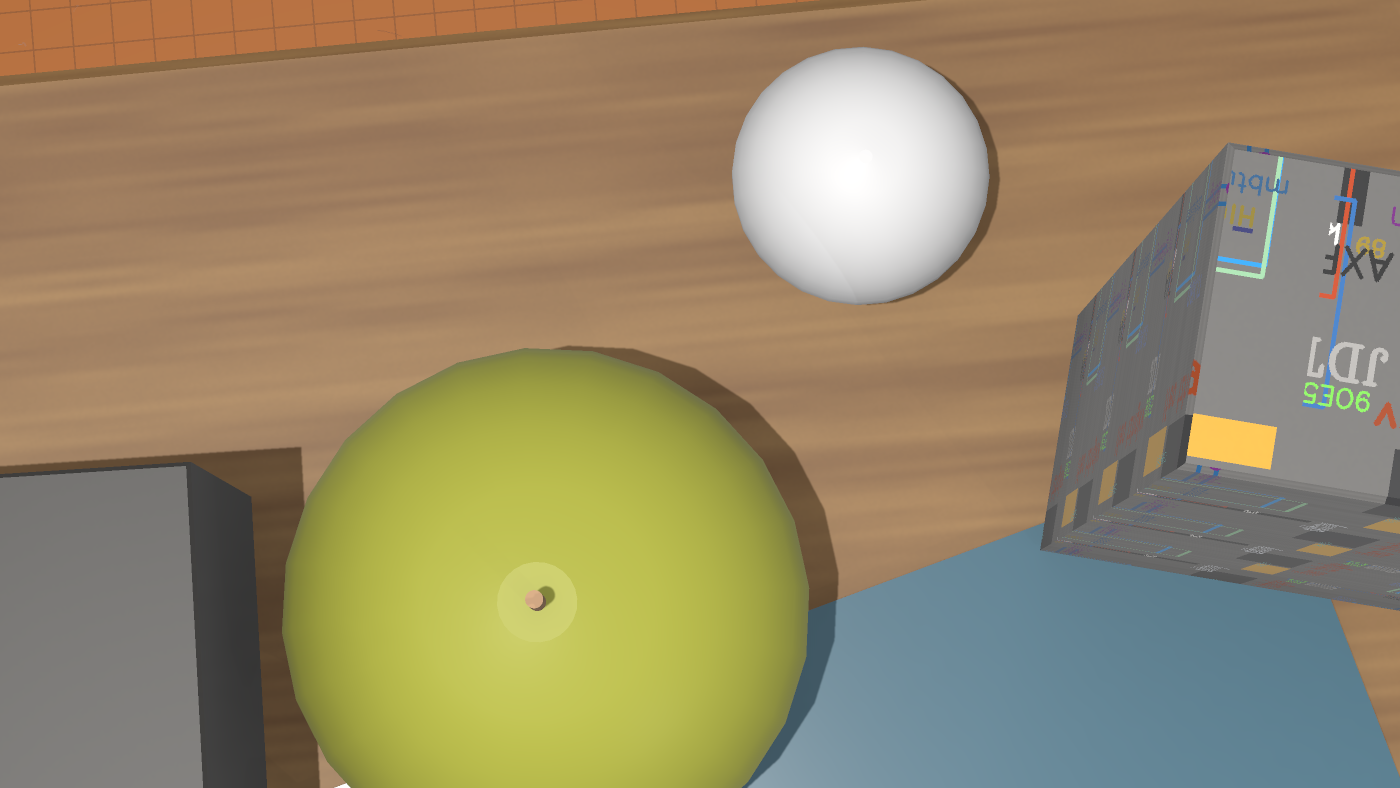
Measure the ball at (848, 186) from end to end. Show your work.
Real size ~ 3.9 cm
Edge pixels: (769, 266), (950, 85)
Apparent size = sqrt((950 - 769)**2 + (266 - 85)**2) = 256 px
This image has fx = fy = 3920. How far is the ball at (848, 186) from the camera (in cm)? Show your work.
Distance = focal length * real size / apparent size = 3920 * 3.9 / 256 = 59.7 cm
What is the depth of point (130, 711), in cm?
54.3
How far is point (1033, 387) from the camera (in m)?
0.625
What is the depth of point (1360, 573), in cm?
55.4
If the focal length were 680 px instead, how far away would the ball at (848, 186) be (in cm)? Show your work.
Distance = focal length * real size / apparent size = 680 * 3.9 / 256 = 10.4 cm
